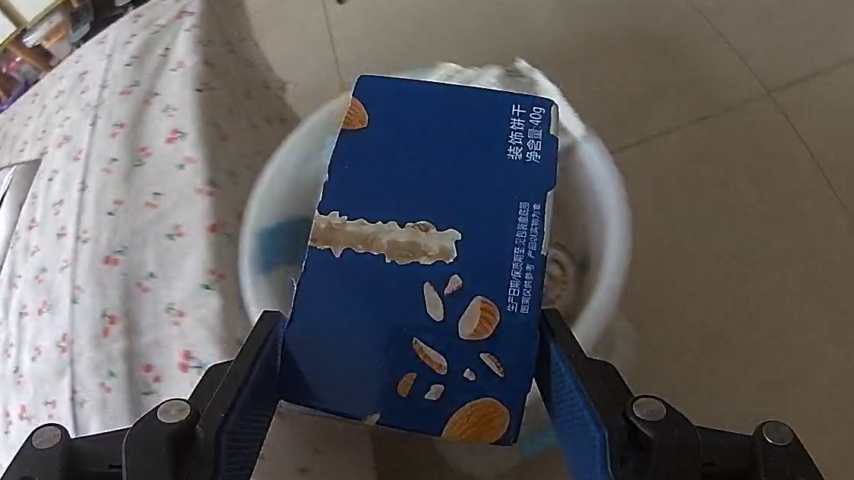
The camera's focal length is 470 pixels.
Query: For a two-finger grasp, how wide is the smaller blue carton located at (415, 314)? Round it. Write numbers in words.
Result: six centimetres
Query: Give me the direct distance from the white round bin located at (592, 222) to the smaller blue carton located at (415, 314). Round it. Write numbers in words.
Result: fourteen centimetres
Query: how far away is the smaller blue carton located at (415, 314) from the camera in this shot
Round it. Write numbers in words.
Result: ten centimetres
